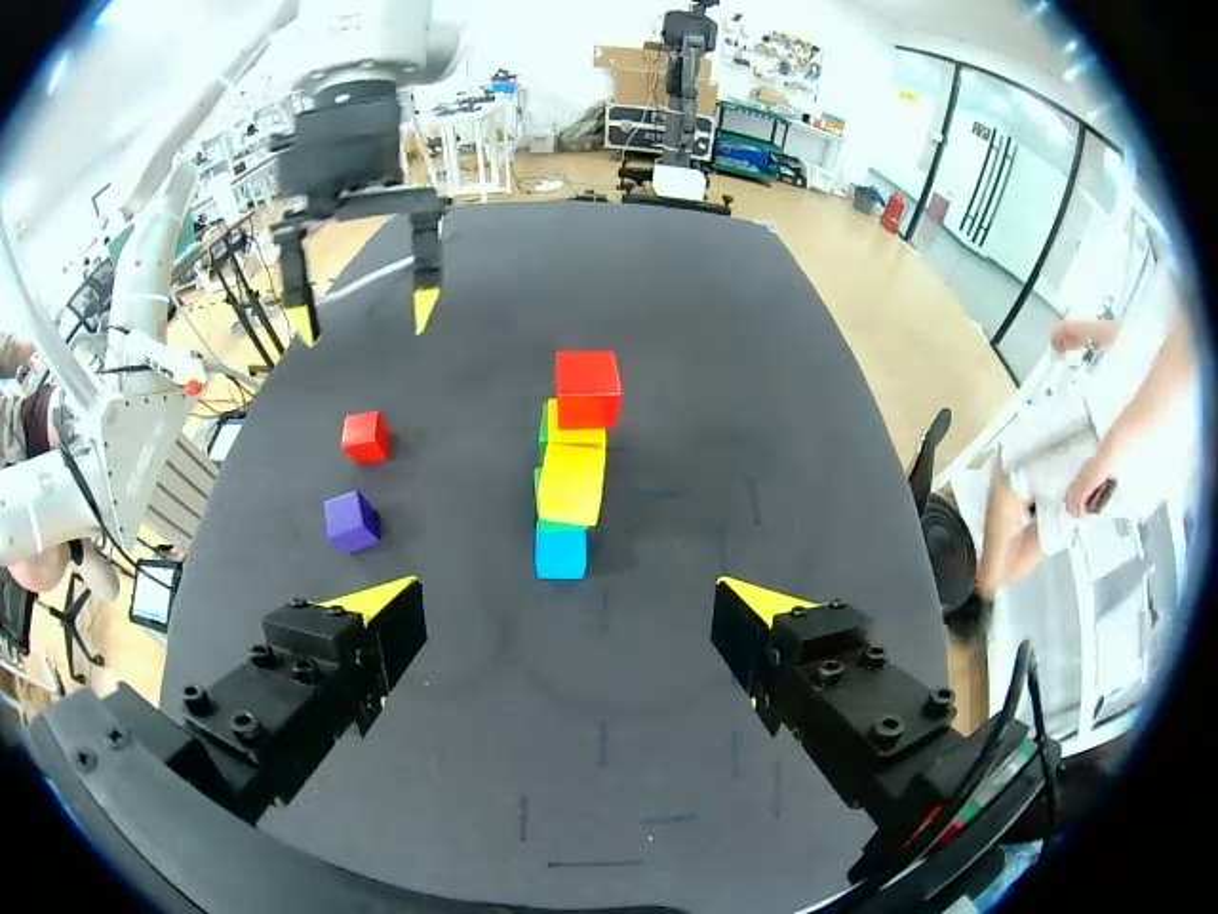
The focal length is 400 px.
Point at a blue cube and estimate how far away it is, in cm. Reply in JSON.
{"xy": [560, 547], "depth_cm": 23.4}
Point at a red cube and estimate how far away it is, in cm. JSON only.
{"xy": [590, 385], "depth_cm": 19.1}
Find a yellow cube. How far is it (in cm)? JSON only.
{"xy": [573, 471], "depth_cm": 19.7}
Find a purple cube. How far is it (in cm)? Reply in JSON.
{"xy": [353, 524], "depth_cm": 23.3}
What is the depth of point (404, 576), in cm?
24.7
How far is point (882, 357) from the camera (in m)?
1.611
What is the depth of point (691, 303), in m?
0.429
